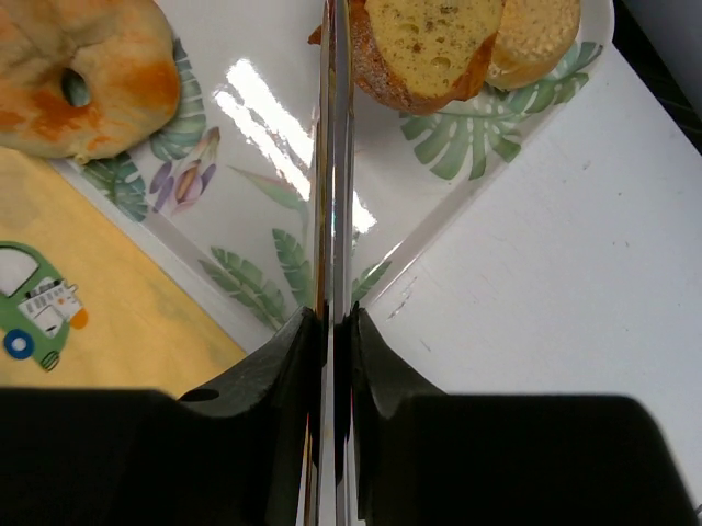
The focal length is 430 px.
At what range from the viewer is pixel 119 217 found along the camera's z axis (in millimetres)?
261

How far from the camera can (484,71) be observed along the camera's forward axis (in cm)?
17.1

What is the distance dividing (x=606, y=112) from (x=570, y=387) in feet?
0.621

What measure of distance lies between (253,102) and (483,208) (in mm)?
159

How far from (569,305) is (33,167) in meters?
0.353

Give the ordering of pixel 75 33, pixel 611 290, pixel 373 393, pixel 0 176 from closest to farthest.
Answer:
pixel 373 393
pixel 75 33
pixel 0 176
pixel 611 290

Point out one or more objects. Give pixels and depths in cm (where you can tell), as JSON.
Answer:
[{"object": "cut bread roll", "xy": [428, 44], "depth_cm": 15.8}, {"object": "ring-shaped bread", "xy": [77, 77]}, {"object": "leaf-patterned tray", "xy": [404, 208], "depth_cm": 27.2}]

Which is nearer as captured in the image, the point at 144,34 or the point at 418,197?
the point at 144,34

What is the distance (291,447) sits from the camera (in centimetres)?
8.7

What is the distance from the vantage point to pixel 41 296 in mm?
261

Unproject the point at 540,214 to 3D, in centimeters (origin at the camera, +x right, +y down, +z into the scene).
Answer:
(12.6, -3.7, 28.6)

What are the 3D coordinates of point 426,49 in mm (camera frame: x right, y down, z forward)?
(28, -82, 158)

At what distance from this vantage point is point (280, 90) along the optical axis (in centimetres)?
25.8

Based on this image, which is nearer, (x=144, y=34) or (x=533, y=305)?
(x=144, y=34)

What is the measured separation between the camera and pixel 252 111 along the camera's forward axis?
0.847 ft

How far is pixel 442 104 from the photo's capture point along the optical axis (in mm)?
175

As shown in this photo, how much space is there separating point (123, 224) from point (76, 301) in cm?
5.7

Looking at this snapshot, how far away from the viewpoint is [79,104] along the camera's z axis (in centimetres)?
24.8
